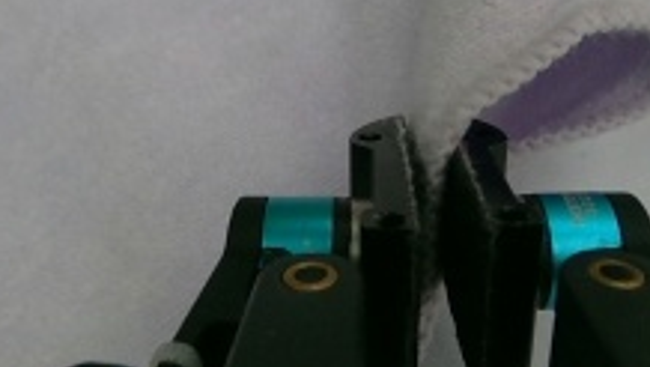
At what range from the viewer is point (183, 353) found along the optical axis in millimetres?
67

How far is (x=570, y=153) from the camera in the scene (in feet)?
0.344

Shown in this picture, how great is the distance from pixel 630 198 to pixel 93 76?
11.6cm

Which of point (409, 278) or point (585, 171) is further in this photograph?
point (585, 171)

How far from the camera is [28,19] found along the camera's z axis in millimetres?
159

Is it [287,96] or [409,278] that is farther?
[287,96]

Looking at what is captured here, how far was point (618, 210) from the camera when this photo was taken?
78mm

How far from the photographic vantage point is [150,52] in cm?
14.7

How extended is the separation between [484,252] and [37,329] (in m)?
0.090

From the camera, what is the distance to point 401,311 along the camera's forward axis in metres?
0.078

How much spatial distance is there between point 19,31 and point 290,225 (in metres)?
0.110

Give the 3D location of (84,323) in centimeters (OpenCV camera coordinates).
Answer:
(-4.5, 2.6, 12.5)

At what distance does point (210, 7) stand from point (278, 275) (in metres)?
0.094

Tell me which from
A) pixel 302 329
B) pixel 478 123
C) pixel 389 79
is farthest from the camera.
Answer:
pixel 389 79

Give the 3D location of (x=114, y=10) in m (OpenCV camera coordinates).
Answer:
(-0.050, -0.041, 0.154)

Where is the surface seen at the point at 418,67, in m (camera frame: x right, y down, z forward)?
(0.016, -0.020, 0.111)

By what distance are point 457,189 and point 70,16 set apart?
0.369 feet

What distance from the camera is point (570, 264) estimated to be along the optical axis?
0.070 m

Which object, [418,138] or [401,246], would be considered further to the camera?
[418,138]

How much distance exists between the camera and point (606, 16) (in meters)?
0.087

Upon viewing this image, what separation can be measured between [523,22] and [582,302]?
4.4 centimetres

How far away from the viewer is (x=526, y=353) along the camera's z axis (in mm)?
79

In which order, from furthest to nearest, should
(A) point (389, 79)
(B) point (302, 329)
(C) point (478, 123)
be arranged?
(A) point (389, 79), (C) point (478, 123), (B) point (302, 329)
